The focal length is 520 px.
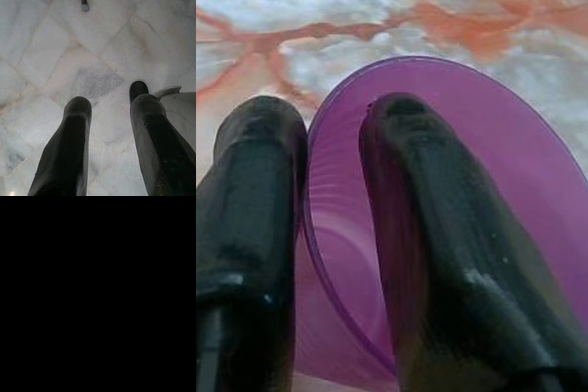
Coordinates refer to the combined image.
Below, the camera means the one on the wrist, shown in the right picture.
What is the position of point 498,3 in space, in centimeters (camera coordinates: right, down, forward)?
(6.7, -12.4, 33.5)

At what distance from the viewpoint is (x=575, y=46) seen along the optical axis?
1.058 ft

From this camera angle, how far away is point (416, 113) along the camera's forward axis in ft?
0.299

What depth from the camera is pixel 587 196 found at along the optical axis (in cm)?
15.8

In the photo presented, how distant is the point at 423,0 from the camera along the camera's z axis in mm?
316

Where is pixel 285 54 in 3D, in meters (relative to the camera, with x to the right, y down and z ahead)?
(-0.054, -0.073, 0.255)

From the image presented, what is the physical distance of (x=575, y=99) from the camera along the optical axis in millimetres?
288

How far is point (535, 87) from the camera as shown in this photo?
287mm

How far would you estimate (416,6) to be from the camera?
0.311 metres

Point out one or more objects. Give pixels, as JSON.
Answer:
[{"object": "purple plastic cup", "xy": [533, 187]}]

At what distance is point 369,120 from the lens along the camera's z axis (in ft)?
0.329
